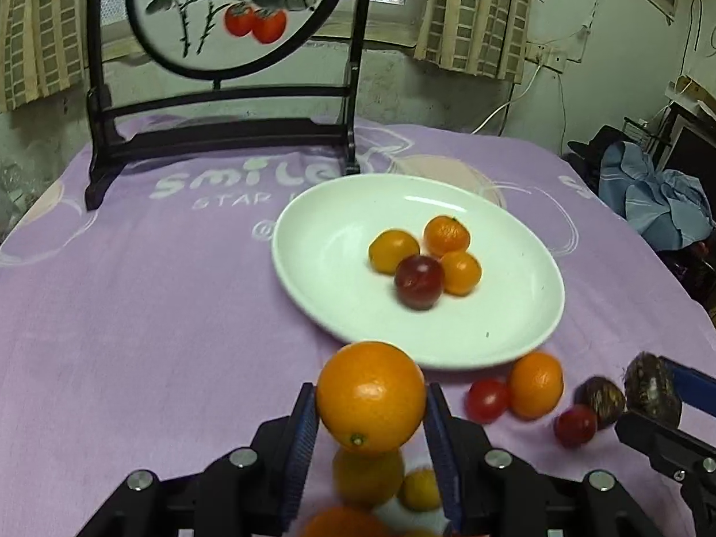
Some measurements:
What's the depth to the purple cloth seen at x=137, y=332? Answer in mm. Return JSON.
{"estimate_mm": 222}

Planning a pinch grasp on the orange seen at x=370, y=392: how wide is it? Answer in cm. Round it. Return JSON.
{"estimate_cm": 3}

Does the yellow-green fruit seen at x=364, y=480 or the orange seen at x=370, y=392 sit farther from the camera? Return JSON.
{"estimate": "yellow-green fruit"}

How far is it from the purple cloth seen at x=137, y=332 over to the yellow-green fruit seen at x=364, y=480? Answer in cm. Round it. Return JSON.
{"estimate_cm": 19}

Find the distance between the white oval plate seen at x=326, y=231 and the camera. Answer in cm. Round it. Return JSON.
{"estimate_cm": 32}

